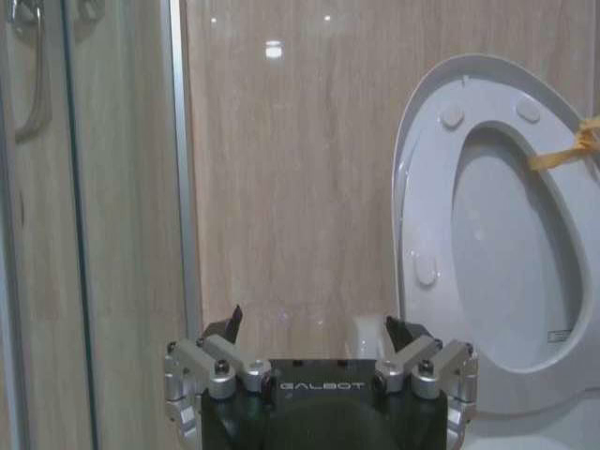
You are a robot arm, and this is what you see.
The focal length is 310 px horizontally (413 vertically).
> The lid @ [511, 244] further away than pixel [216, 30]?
no
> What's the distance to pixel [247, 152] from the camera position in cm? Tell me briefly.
In camera coordinates, pixel [247, 152] has a depth of 75.1cm.
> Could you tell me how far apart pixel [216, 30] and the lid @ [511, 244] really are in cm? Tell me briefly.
distance from pixel [216, 30] to the lid @ [511, 244] is roughly 74.2cm
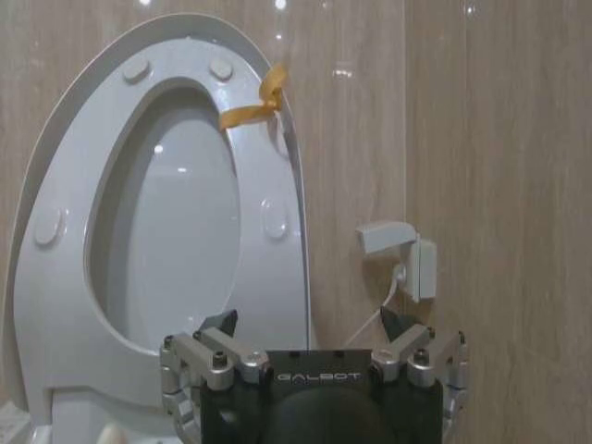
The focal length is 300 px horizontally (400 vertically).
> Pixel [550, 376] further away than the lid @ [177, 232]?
no
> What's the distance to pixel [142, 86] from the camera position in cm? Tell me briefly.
In camera coordinates, pixel [142, 86] has a depth of 44.9cm.
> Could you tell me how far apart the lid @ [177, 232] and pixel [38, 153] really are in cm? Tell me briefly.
distance from the lid @ [177, 232] to pixel [38, 153] is roughly 21.0cm
